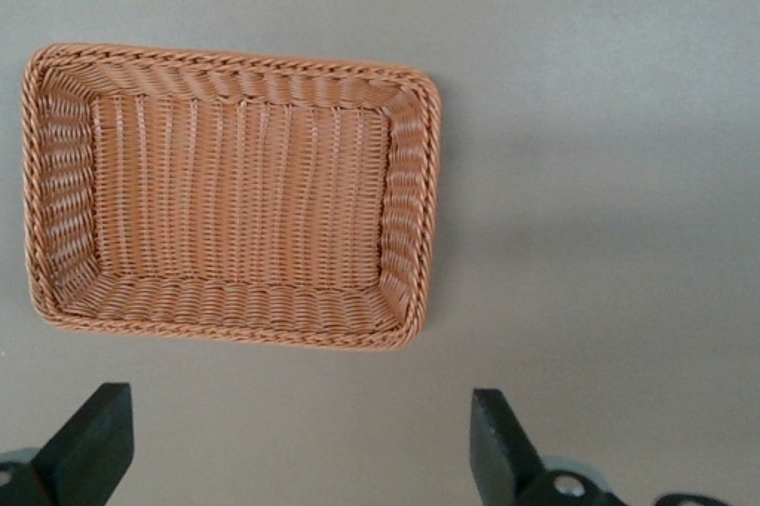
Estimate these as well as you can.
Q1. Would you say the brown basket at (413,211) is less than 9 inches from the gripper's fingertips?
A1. No.

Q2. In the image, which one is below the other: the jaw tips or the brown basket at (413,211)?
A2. The jaw tips.

